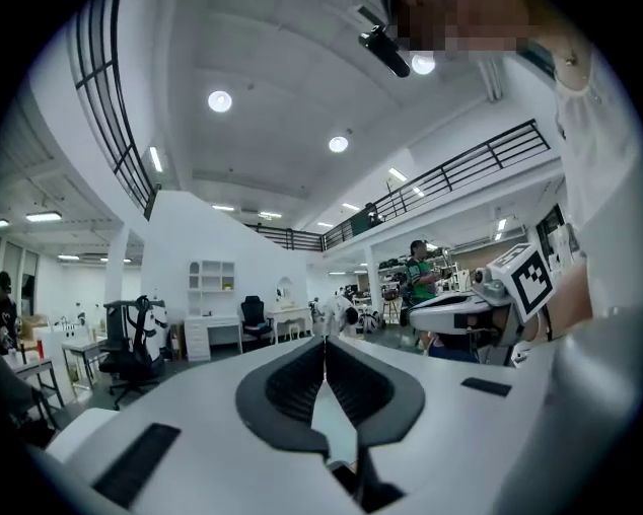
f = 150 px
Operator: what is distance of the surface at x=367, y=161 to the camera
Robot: It's 4.59 m away.
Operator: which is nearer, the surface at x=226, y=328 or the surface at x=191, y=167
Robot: The surface at x=226, y=328 is closest.
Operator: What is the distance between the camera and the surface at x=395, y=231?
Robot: The depth is 3.72 m.
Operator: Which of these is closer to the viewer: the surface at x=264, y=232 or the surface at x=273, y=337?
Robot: That's the surface at x=273, y=337.
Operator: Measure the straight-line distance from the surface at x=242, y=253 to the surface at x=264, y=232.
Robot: Approximately 2.18 m.
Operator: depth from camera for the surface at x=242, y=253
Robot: Somewhere near 3.29 m.
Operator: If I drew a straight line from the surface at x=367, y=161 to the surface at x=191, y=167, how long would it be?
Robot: About 6.43 m.
